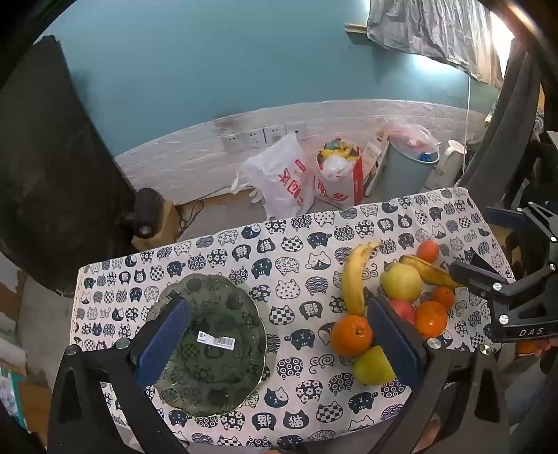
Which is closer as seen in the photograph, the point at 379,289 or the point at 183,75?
the point at 379,289

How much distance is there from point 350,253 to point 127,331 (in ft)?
1.675

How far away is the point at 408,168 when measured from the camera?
71.9 cm

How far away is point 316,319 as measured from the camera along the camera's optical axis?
329 millimetres

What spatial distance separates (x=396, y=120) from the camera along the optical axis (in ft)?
2.175

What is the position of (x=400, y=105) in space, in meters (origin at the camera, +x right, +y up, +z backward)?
(0.538, 0.571, -0.700)

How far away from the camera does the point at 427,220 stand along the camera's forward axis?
1.328 feet

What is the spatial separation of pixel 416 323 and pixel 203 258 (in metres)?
0.411

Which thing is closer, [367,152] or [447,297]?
[447,297]

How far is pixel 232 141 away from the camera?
78.8 cm

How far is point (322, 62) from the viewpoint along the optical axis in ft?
1.843

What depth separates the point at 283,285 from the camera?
1.175 feet

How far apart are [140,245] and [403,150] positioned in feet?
3.870

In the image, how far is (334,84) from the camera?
2.079 ft

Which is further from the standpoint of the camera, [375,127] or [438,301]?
[375,127]

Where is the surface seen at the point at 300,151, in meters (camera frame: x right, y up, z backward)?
(0.088, 0.334, -0.799)

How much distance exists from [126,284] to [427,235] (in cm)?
69.7
